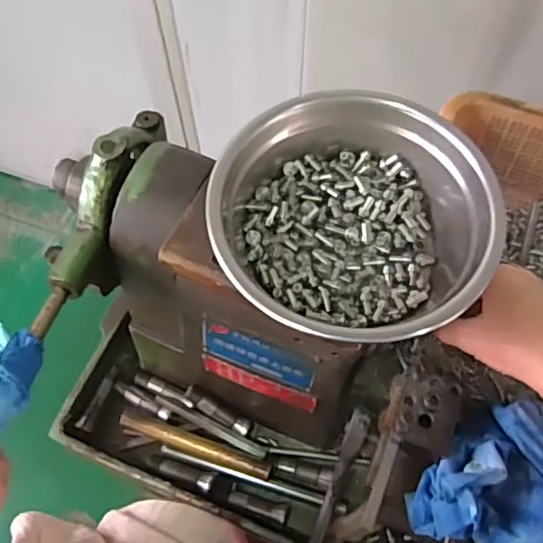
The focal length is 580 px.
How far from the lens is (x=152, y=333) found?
56.0 centimetres

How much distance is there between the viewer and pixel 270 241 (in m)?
0.38

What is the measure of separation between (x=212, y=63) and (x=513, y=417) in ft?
2.43

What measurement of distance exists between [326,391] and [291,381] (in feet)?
0.10

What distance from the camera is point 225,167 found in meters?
0.36

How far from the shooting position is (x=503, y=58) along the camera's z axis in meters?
0.72

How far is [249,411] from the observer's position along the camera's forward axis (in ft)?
1.99

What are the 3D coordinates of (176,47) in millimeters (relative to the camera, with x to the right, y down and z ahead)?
(-153, -360, 933)

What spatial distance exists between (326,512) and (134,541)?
167mm

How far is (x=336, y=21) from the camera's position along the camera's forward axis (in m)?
0.76

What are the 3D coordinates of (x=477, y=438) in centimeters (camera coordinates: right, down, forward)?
(13.7, 11.1, 38.4)

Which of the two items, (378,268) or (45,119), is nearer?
(378,268)

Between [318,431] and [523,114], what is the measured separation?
1.351 feet

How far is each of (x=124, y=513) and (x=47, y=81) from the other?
4.609 feet

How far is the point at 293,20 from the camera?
2.592ft

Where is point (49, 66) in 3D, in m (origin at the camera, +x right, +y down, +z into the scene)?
(-0.593, -0.548, 1.546)

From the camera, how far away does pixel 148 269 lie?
0.44 m

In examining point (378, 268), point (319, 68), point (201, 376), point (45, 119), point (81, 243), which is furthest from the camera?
point (45, 119)

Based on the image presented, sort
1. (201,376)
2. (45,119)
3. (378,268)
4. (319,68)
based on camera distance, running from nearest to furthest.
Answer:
(378,268)
(201,376)
(319,68)
(45,119)

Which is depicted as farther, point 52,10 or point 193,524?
point 52,10

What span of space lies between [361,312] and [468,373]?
0.16 metres

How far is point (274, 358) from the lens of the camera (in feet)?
1.55

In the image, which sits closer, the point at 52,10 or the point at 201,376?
the point at 201,376
